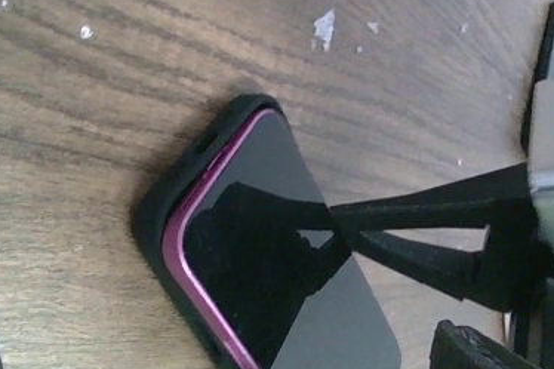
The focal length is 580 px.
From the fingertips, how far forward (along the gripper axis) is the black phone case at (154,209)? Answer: Around 8.0cm.
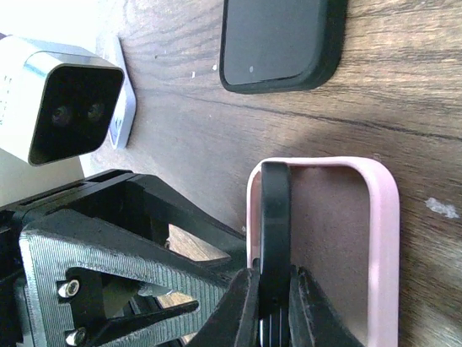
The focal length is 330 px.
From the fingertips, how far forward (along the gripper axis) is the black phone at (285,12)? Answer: Around 7.4cm.
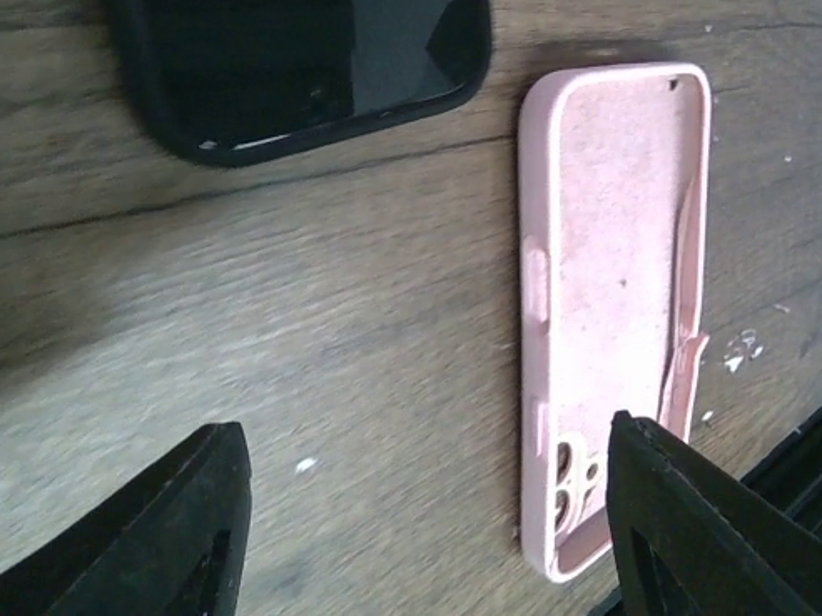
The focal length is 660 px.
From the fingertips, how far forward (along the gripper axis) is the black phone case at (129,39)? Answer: Around 2.9cm.
